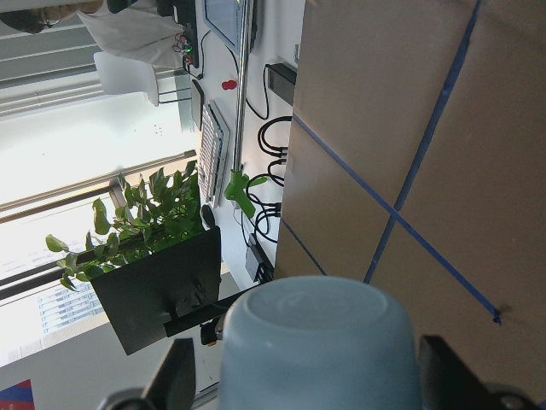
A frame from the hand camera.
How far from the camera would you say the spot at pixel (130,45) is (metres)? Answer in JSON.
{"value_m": 1.393}
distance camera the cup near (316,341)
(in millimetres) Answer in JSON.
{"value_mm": 133}
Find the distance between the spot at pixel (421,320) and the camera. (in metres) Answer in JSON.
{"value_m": 0.513}
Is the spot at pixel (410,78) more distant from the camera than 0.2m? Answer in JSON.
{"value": true}
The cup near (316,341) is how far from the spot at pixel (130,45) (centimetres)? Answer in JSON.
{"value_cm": 149.2}
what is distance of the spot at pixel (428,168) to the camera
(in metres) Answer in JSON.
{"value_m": 0.419}
